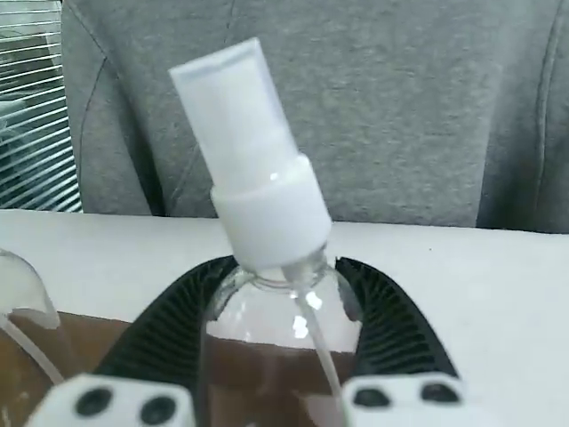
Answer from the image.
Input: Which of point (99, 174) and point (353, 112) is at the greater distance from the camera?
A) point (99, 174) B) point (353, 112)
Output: A
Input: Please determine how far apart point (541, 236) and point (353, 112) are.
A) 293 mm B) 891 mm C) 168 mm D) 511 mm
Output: C
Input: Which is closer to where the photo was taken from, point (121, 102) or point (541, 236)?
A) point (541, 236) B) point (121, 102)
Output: A
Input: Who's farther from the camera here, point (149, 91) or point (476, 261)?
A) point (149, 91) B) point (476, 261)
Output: A
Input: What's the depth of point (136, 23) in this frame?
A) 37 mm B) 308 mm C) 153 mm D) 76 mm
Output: B
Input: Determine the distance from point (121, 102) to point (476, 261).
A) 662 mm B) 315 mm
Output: B
